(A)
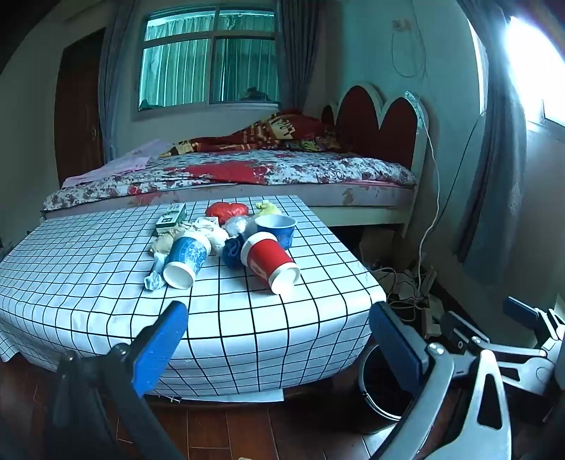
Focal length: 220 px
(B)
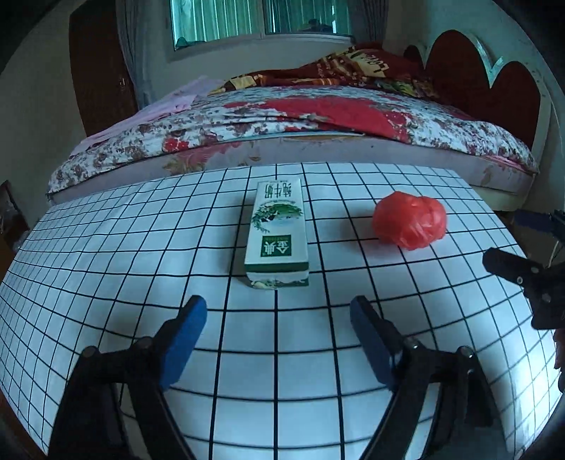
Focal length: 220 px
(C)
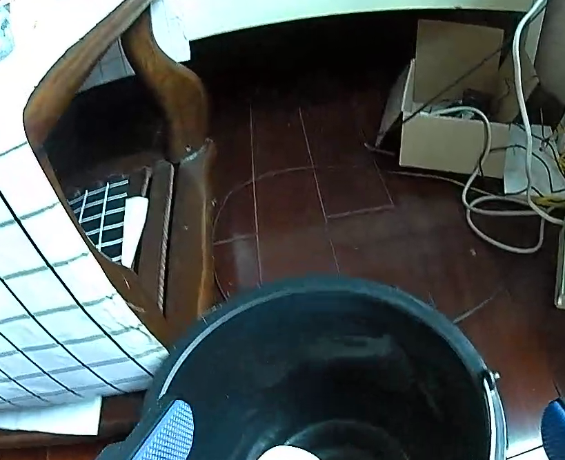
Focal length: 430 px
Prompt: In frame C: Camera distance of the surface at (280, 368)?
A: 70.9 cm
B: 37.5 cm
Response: B

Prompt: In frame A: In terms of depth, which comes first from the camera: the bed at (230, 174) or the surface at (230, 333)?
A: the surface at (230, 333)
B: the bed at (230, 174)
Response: A

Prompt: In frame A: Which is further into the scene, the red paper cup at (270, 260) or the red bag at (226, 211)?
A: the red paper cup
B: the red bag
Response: B

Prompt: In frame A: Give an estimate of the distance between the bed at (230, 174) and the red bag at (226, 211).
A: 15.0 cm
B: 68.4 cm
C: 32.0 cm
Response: C

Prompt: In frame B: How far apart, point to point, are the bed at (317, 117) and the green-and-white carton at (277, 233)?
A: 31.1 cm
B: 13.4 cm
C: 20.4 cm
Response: A

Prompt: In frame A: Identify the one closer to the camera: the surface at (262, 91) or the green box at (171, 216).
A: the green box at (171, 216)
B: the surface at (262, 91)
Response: A

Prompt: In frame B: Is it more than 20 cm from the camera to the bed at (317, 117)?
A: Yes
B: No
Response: A

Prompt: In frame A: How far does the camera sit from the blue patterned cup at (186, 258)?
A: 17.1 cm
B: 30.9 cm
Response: B

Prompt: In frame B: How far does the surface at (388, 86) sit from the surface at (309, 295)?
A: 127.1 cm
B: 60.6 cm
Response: A

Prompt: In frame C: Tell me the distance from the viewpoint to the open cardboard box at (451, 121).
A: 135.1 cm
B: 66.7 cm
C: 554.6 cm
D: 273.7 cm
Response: B

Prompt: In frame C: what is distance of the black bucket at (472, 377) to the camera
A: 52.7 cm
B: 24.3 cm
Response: B

